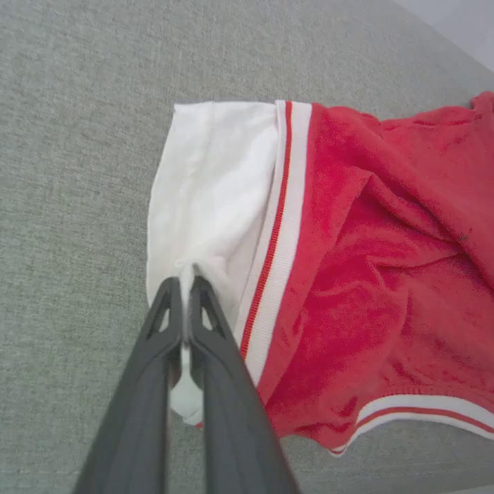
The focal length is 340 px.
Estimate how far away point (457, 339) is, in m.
0.186
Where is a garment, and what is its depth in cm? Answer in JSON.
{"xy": [412, 274], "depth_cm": 18.1}
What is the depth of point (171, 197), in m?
0.145
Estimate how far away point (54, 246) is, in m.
0.128
